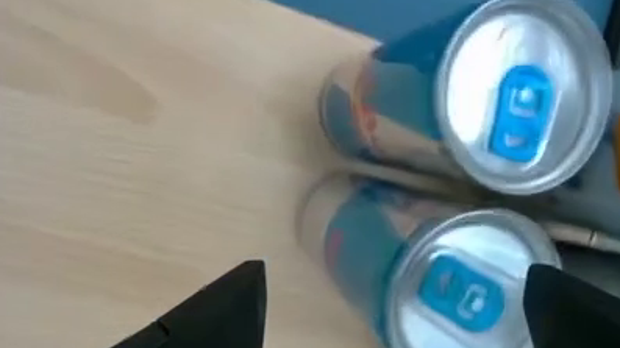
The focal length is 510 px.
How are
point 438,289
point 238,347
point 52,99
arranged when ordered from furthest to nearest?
point 52,99, point 438,289, point 238,347

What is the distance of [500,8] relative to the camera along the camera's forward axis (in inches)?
4.86

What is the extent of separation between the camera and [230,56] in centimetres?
24.2

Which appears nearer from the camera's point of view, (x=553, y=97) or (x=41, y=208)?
(x=553, y=97)

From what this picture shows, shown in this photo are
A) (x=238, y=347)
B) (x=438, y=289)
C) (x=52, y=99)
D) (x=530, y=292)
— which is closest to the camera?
(x=238, y=347)

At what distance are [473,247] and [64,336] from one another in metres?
0.20

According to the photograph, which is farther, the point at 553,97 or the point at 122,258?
the point at 122,258

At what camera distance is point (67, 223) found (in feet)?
0.76

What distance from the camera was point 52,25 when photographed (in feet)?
0.74

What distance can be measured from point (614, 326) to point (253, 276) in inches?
2.41

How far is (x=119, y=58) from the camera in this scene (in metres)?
0.23

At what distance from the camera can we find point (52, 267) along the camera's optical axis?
23.2 cm

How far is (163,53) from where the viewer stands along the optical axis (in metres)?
0.24

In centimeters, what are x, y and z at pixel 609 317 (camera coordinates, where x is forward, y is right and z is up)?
(7.3, 4.7, -2.2)

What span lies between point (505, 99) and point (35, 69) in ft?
0.64

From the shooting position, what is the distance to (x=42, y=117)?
8.96 inches

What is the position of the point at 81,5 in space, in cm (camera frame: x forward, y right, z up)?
(22.7, -9.6, 7.1)

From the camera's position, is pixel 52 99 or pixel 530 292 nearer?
pixel 530 292

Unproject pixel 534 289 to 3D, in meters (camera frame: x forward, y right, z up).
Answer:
(0.098, 0.046, -0.024)

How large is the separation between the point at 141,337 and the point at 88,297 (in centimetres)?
18.7

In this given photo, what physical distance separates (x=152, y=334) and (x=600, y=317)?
0.221 feet

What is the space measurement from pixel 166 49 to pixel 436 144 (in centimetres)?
15.2

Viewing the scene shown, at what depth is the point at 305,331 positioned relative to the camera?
0.850ft
